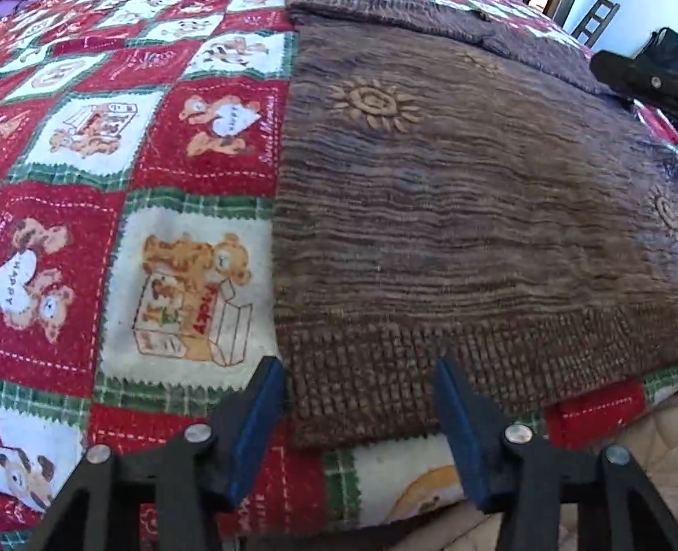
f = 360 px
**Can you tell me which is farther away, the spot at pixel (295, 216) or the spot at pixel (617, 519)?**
spot at pixel (295, 216)

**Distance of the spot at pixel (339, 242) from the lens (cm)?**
14.1

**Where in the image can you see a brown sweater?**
(460, 206)

